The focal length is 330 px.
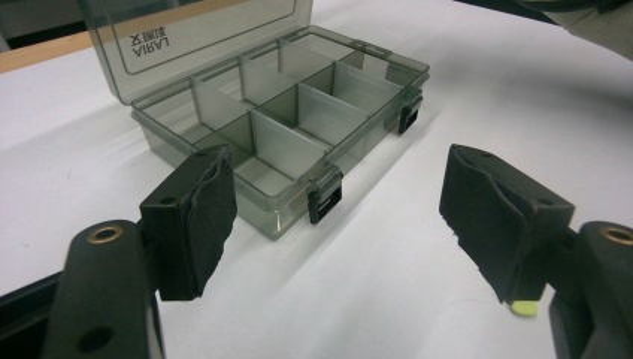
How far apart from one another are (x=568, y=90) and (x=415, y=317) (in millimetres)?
338

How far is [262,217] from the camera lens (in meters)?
0.183

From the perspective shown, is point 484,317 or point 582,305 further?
point 484,317

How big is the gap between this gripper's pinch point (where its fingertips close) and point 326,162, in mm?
78

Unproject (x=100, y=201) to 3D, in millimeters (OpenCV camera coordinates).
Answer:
(-138, 14, 205)

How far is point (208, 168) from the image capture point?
0.090m

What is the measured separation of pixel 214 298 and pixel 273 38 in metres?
0.237

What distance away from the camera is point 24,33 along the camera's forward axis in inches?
50.98

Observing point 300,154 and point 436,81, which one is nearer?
point 300,154

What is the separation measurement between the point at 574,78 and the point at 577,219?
244mm

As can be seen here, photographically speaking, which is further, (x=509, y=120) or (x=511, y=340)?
(x=509, y=120)

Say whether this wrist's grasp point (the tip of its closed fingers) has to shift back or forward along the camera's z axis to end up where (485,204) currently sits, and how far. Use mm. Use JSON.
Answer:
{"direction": "back", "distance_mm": 21}

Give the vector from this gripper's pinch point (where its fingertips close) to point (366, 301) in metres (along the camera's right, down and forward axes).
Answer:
(0.021, 0.068, 0.061)

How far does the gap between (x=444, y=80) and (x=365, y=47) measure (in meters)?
0.108

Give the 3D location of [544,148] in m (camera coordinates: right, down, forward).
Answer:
(0.193, -0.026, 0.274)

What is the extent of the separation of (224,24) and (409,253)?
22.0 cm

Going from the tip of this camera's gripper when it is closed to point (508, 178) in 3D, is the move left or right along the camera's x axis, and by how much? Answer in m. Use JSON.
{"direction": "right", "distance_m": 0.045}

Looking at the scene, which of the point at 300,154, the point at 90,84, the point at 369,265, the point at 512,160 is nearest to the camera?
the point at 369,265

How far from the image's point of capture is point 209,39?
0.831ft

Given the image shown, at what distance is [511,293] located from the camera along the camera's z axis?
3.15 inches

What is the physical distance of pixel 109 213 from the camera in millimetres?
199

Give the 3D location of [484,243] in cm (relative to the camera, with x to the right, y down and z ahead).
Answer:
(4.6, 1.7, 8.8)

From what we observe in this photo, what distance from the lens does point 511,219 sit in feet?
0.258

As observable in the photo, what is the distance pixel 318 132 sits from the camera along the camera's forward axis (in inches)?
10.17

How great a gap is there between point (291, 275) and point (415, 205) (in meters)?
0.097

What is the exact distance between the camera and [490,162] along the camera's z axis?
0.306ft

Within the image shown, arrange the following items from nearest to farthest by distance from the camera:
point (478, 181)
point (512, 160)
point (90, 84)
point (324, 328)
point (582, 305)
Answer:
point (582, 305), point (478, 181), point (324, 328), point (512, 160), point (90, 84)
